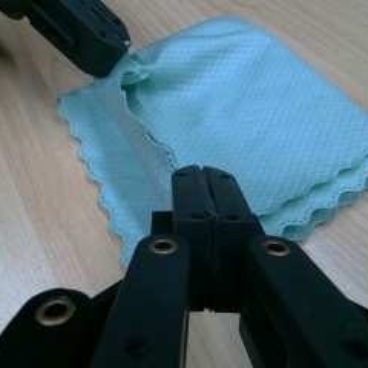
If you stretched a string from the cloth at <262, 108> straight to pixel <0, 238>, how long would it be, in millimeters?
About 125 millimeters, straight-line.

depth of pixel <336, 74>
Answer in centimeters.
It's roughly 18.5 centimeters from the lens.

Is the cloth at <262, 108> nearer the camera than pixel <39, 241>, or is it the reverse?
Pixel <39, 241>, I think.

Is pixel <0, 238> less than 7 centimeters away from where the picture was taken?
No.

